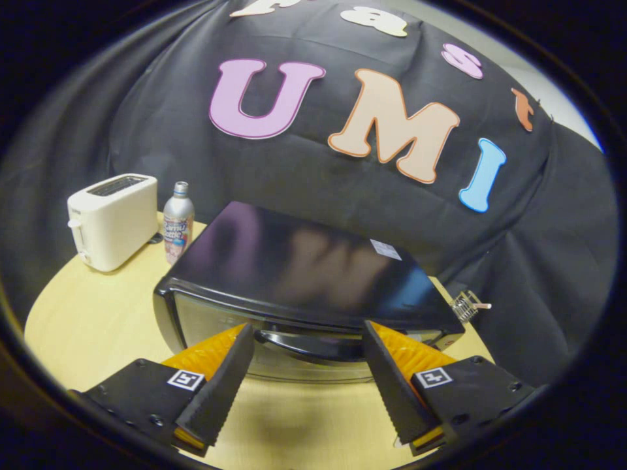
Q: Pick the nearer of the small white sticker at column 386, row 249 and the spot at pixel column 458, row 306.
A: The small white sticker at column 386, row 249, it seems.
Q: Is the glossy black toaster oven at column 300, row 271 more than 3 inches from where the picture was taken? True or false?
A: True
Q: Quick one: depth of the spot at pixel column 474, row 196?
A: About 23.8 inches.
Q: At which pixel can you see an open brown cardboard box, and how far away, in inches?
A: I can't see the open brown cardboard box here.
